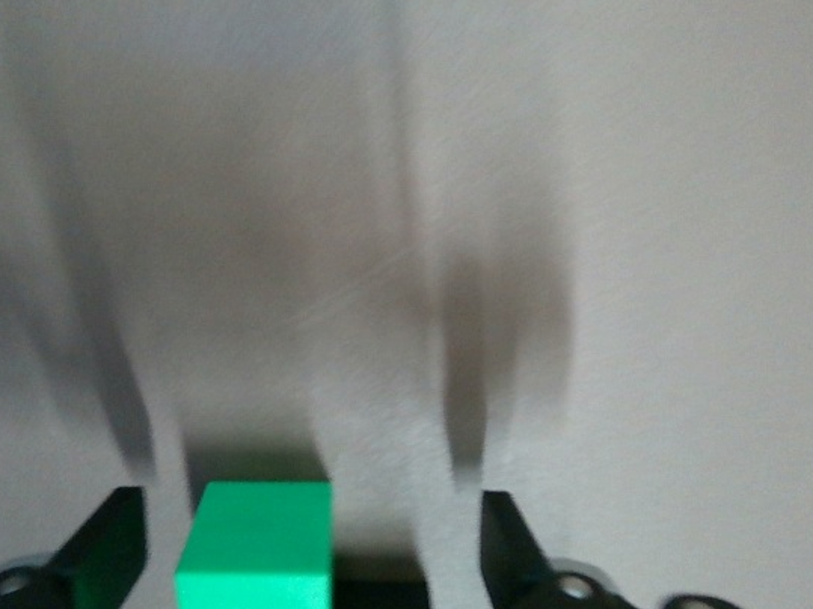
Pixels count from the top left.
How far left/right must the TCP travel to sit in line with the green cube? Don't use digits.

left: one centimetre

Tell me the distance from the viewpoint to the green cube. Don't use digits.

thirteen centimetres

